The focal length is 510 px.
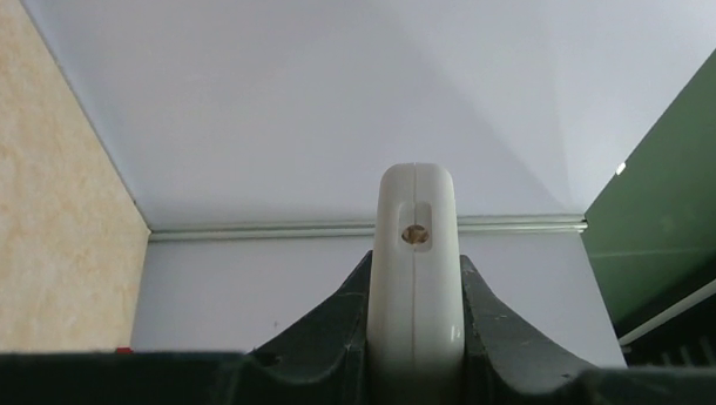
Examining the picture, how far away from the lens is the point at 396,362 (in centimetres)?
8.6

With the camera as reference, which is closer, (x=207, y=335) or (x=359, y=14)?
(x=359, y=14)

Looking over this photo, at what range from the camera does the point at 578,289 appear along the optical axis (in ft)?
3.51

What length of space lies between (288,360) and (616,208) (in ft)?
6.30

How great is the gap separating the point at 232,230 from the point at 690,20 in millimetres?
900

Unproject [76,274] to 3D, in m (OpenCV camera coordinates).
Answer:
(-0.366, 0.094, 0.709)

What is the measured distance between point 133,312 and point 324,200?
15.38 inches

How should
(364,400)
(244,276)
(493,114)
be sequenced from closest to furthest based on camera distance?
(364,400)
(493,114)
(244,276)

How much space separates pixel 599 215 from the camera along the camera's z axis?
1.78 meters

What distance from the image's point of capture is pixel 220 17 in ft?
2.17

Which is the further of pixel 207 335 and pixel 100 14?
pixel 207 335

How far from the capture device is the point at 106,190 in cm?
81.2

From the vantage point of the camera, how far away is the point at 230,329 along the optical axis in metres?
0.98

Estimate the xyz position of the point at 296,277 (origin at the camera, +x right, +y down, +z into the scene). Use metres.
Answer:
(-0.121, 0.152, 1.049)

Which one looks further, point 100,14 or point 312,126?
point 312,126

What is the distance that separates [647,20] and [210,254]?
889mm

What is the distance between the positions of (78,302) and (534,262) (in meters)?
0.86

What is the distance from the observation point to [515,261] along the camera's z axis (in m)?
1.10

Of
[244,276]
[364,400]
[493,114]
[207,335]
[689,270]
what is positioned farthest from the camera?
[689,270]

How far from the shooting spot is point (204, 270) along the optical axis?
104.8 centimetres

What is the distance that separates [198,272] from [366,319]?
1003 mm

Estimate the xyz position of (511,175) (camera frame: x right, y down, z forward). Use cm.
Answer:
(31.1, -5.5, 99.9)

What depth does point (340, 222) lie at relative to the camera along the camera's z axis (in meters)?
1.10
